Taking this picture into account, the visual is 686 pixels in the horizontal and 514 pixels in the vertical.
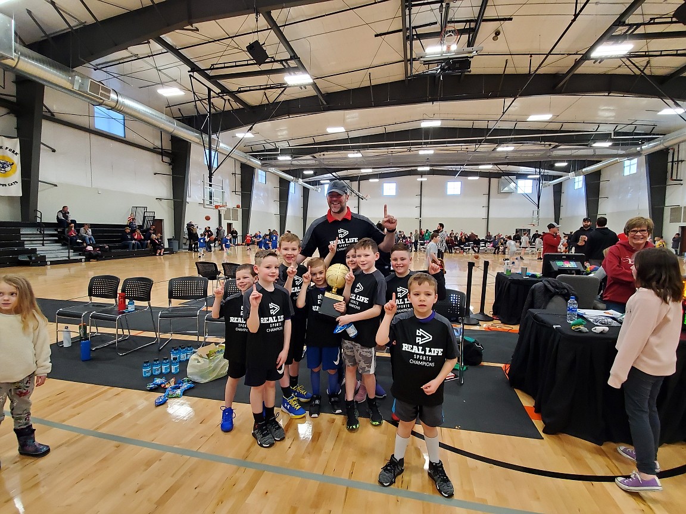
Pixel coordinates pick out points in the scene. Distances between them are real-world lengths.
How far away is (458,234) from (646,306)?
25657mm

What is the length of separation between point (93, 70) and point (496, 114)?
15537 mm

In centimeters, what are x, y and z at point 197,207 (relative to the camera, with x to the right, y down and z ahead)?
(-854, -289, 1850)

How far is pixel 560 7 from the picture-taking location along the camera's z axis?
709 cm

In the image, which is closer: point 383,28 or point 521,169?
point 383,28

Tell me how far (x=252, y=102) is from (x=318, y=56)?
473 centimetres

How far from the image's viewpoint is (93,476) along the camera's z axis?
209 cm

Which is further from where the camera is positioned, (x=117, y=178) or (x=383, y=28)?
(x=117, y=178)

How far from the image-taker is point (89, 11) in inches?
294

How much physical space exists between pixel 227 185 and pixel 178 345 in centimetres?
1832

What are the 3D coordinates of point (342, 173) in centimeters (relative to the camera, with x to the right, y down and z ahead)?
(-8, -729, 2736)

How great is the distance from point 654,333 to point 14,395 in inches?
167

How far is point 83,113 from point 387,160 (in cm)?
1440

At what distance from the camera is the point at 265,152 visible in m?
19.4

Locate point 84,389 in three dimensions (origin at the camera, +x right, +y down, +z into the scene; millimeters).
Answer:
(-2669, 1376, 3246)

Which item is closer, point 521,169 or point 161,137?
point 161,137

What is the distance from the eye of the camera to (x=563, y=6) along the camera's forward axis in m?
7.07

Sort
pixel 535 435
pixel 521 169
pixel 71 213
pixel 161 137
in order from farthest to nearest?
pixel 521 169
pixel 161 137
pixel 71 213
pixel 535 435

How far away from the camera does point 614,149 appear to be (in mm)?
15656

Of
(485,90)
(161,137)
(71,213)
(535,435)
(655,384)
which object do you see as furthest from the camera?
(161,137)

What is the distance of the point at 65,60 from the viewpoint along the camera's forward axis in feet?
28.5

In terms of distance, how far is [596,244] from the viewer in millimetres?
6051

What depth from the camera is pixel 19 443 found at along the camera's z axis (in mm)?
2254
